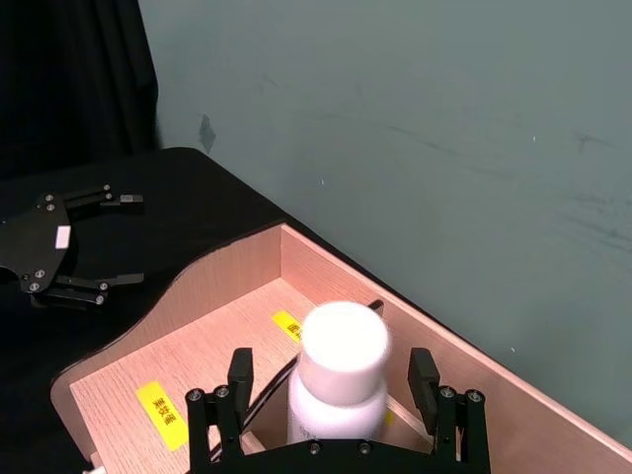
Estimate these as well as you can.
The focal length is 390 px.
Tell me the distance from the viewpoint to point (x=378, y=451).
10.3 centimetres.
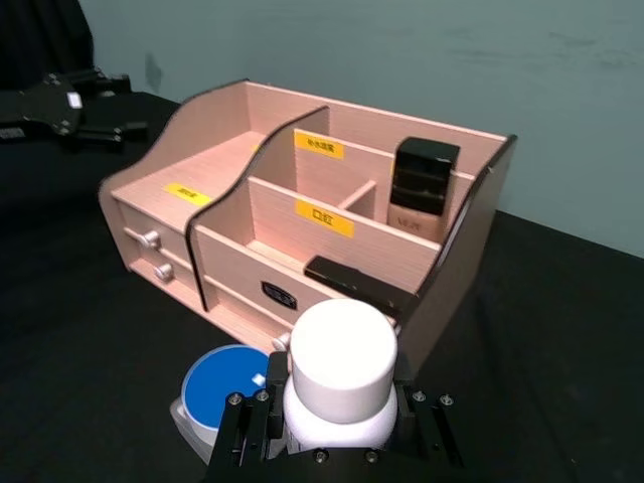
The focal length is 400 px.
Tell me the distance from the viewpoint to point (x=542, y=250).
39.7 centimetres.
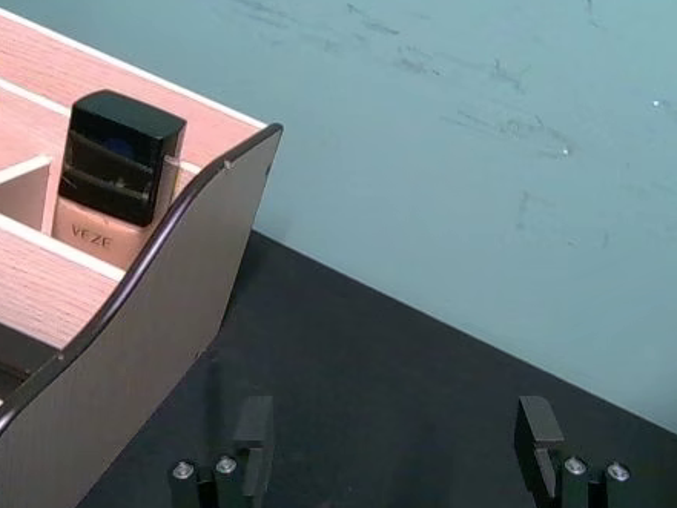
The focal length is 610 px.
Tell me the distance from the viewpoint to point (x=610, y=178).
40.1 centimetres.
